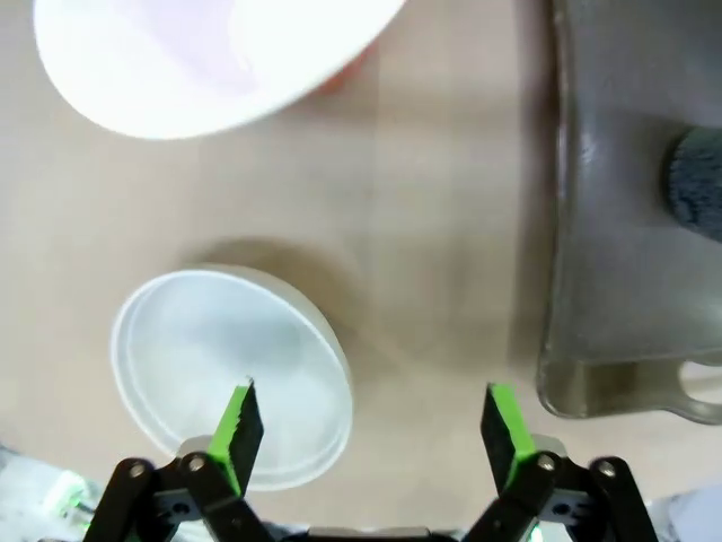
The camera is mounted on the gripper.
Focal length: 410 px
Prompt: Please report the distance between the lens and the spot at pixel [387, 173]. Report lengths in inches. No need to be exact.
Response: about 7 inches

Prompt: Where along the depth axis is the spot at pixel [581, 132], counting from the camera? Report lengths in inches. No need to be exact.
Response: about 6 inches

Prompt: Which sits in front relative to the camera, the spot at pixel [579, 519] or the spot at pixel [683, 145]?
Response: the spot at pixel [579, 519]

Prompt: Looking at this photo, what's the depth of the spot at pixel [692, 343]? Report lengths in inches. No need to be exact.
Response: about 7 inches

Prompt: How far off is the spot at pixel [140, 369] from whoever took this picture? Report lengths in inches. No need to be exact.
Response: about 7 inches

Prompt: What depth does the camera see the spot at pixel [33, 148] at? Report lengths in inches. No need to be exact.
Response: about 7 inches

